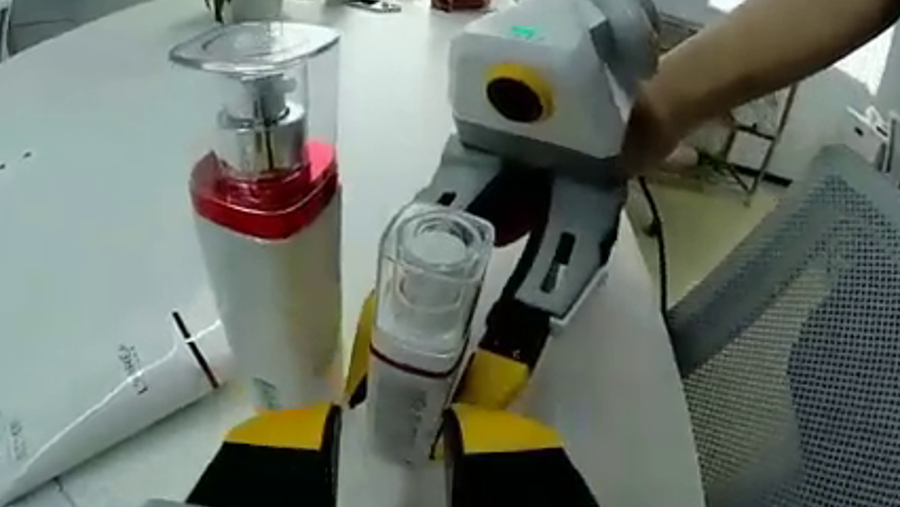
I'm curious how wide the small bottle at <423, 330> is.
1 inch.

How far away from the viewer does the small bottle at <423, 330> sit?
(a) 5 inches
(b) 8 inches
a

